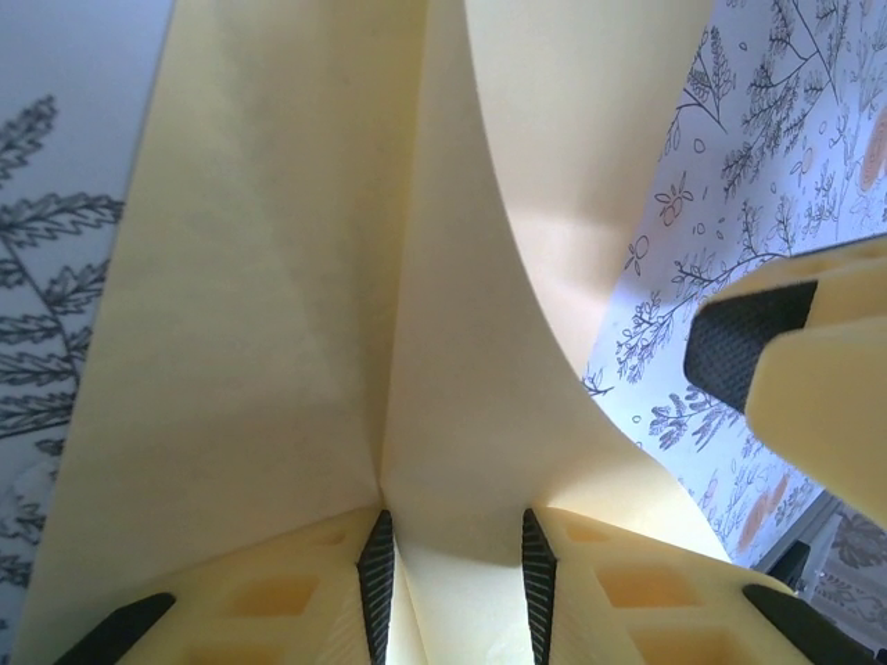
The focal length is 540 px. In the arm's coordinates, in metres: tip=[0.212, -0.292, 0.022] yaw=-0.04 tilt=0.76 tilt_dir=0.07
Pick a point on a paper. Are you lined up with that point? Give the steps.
Paper: at (232, 426)
Where the gripper would land if lowered vertically: (451, 525)
Offset right in the image: about -0.031 m
Offset up in the image: about 0.030 m
Image right, in the arm's axes = (cos(yaw), sin(yaw)) = (cos(-0.04), sin(-0.04)) = (0.999, -0.040)
Image up, in the arm's axes = (-sin(yaw), cos(yaw)) = (0.040, 0.999)
Move = offset right * image right + offset up * image up = -0.031 * (0.999, -0.040) + 0.030 * (0.040, 0.999) = (-0.030, 0.031) m
Goal = tip + move = (0.212, -0.292) + (-0.030, 0.031) = (0.182, -0.261) m
Distance to move = sqrt((-0.030)^2 + 0.031^2) = 0.043 m
Lined up (within 0.02 m)? 0.043 >= 0.02, so no
